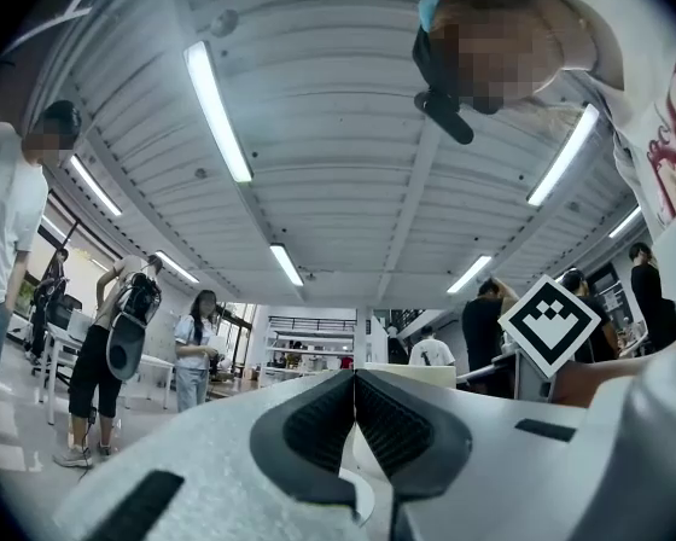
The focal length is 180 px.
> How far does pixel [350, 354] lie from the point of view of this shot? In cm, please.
Around 406.5 centimeters.
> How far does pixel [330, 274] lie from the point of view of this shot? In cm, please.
Around 389.5 centimeters.
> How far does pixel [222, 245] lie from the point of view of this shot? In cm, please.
Around 318.3 centimeters.
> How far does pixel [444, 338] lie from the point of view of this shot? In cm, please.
Around 553.5 centimeters.
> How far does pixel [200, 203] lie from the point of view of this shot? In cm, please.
Around 231.1 centimeters.
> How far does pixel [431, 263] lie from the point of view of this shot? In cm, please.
Around 322.8 centimeters.
